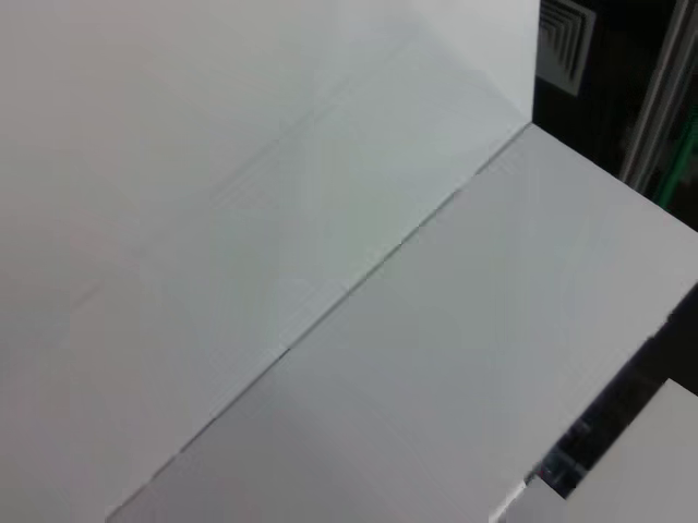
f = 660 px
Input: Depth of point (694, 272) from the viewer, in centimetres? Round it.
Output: Looks like 106 cm.
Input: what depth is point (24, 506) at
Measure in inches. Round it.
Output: 32 in, roughly.
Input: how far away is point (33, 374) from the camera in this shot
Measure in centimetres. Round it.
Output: Close to 71 cm.
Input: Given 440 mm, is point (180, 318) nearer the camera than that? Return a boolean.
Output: False
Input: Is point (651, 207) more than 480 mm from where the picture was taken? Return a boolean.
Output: True
